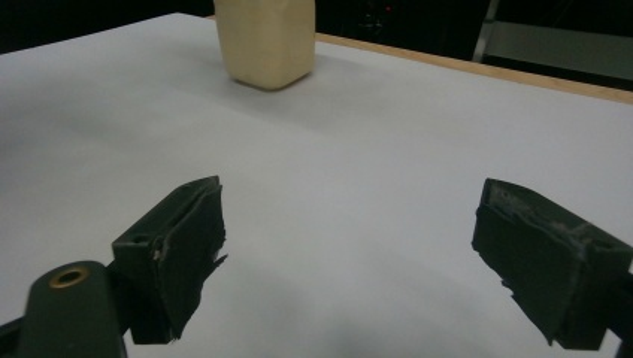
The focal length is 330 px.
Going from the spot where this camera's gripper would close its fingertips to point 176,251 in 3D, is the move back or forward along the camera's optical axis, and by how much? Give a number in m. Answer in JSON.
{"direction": "back", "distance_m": 0.043}

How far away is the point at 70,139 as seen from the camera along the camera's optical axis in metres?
0.277

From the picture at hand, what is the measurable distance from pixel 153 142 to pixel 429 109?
0.828ft

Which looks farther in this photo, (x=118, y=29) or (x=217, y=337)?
(x=118, y=29)

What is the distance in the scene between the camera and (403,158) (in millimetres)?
252

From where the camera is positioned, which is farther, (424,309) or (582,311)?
(424,309)

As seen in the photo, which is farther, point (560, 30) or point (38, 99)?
point (560, 30)

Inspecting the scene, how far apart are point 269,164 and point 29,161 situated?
18.9 cm

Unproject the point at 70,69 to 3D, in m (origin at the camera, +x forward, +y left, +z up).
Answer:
(0.402, 0.306, 0.137)

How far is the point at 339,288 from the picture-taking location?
167 mm

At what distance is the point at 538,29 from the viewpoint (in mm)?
1366

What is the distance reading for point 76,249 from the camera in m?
0.186

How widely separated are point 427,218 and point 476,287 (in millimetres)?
50

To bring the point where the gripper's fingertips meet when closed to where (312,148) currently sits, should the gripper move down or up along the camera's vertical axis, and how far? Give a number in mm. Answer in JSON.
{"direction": "up", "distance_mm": 31}

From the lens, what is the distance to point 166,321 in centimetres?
6.6

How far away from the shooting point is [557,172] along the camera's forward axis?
238 millimetres

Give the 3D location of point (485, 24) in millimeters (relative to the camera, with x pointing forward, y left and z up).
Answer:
(1438, -758, 688)

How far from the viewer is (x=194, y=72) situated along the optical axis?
38.9 cm

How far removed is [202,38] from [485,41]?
1425 millimetres

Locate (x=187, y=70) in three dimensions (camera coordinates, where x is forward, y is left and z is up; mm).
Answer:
(394, 157, 131)

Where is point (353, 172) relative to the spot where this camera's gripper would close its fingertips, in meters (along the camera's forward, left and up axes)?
(0.127, -0.018, 0.011)

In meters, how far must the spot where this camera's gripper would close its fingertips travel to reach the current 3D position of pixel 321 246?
0.082

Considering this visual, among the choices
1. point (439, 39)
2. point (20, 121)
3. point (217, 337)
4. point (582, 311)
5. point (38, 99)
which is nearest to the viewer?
point (582, 311)

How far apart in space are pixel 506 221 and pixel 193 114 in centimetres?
29.0

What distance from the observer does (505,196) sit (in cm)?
8.2

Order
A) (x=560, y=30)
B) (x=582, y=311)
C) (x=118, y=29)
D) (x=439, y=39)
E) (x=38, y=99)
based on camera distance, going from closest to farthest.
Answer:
1. (x=582, y=311)
2. (x=38, y=99)
3. (x=118, y=29)
4. (x=560, y=30)
5. (x=439, y=39)

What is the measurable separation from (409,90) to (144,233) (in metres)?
0.330
